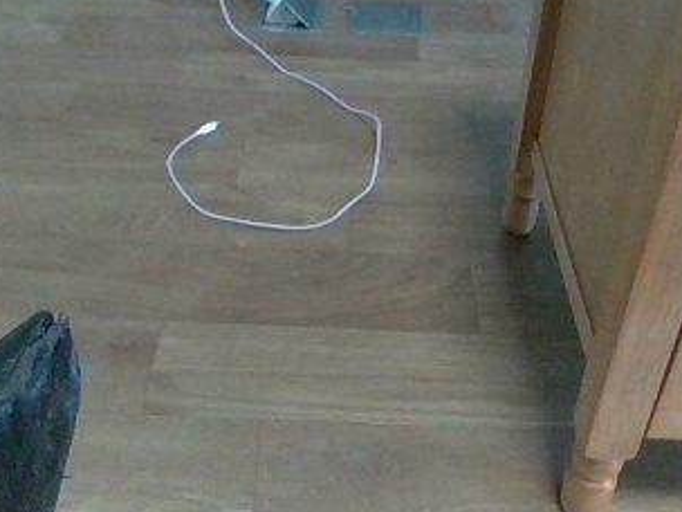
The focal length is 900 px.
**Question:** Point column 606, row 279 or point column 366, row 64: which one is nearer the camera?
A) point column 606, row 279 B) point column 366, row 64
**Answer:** A

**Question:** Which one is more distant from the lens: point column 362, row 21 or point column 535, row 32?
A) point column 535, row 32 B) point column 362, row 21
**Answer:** B

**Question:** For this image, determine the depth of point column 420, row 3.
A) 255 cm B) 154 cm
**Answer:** B

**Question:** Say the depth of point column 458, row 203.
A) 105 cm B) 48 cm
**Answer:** A

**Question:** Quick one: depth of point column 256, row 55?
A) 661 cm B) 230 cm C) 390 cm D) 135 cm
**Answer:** D

